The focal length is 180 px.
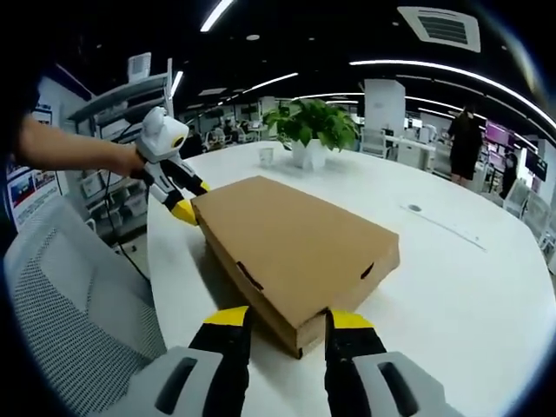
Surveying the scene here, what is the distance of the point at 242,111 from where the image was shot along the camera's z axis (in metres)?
5.439

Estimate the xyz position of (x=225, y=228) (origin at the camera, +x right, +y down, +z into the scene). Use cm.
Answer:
(-7.0, 0.7, 20.3)

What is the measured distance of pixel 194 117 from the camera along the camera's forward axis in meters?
5.002

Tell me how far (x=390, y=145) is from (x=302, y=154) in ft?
9.714

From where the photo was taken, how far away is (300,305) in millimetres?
112

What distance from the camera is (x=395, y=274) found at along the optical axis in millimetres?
243

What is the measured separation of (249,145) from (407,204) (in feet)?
4.754

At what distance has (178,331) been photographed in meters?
0.176

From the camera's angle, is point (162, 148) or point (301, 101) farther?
point (301, 101)

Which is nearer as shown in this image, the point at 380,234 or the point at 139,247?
the point at 380,234

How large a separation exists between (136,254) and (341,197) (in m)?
1.968

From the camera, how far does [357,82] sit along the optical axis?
4.178 metres

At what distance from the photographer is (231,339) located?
0.218 feet

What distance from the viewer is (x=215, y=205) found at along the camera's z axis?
0.839ft

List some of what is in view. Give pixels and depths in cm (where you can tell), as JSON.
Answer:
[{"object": "grey mesh chair", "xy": [65, 295]}, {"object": "potted plant", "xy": [313, 130], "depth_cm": 59.1}]

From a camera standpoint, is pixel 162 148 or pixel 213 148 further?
pixel 213 148

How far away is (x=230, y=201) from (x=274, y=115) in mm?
537

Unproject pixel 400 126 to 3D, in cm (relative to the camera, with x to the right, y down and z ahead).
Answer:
(328.5, -277.1, 396.6)
